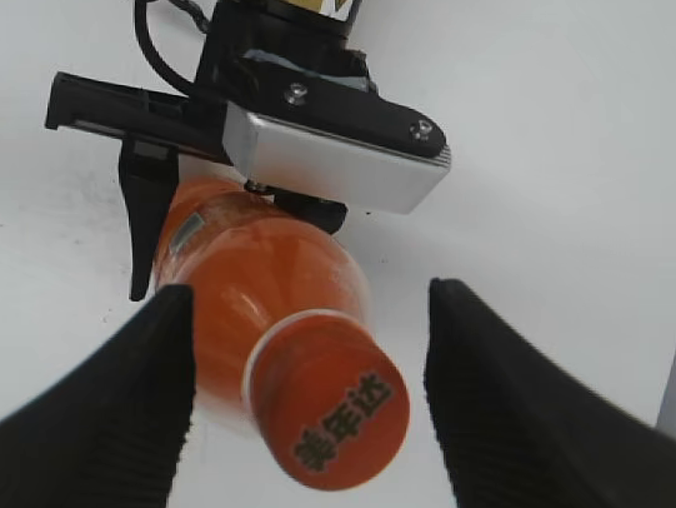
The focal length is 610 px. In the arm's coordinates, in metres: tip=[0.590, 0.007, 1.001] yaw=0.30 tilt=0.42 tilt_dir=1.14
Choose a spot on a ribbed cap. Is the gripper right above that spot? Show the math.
Ribbed cap: at (330, 403)
Going straight down, the gripper lands at: (315, 329)
Offset right in the image ~ -0.001 m
Offset up in the image ~ -0.010 m
Image right, in the arm's axes = (cos(yaw), sin(yaw)) = (cos(0.30), sin(0.30)) = (0.955, 0.296)
Image up, in the arm's axes = (-sin(yaw), cos(yaw)) = (-0.296, 0.955)
Move = offset right * image right + offset up * image up = -0.001 * (0.955, 0.296) + (-0.010) * (-0.296, 0.955) = (0.002, -0.010) m
Goal = tip + move = (0.590, 0.007) + (0.002, -0.010) = (0.592, -0.003) m
Length of the move = sqrt(0.002**2 + (-0.010)**2) = 0.010 m
Lined up (within 0.02 m)? 0.010 < 0.02, so yes
